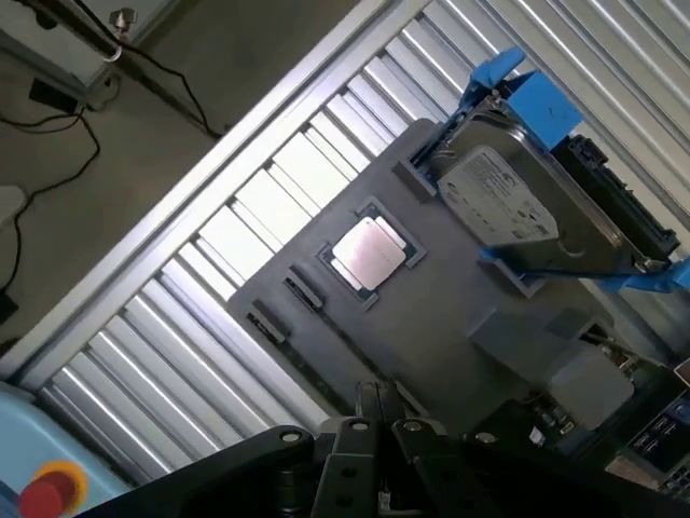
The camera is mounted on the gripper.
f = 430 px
Query: Does the gap between the lens and point (x=578, y=407) exceed 400 mm? (Y/N)
Result: N
Query: Does the gap between the lens and point (x=249, y=418) exceed 130 mm? (Y/N)
Result: Y
Query: Does the gap between the lens and point (x=395, y=205) exceed 200 mm? (Y/N)
Result: Y
Query: Does the gap between the lens and point (x=636, y=183) exceed 600 mm? (Y/N)
Result: N
Query: Does the gap between the lens and point (x=63, y=190) exceed 2000 mm? (Y/N)
Result: N
Query: Does the gap between the lens and point (x=170, y=270) exceed 200 mm? (Y/N)
Result: Y
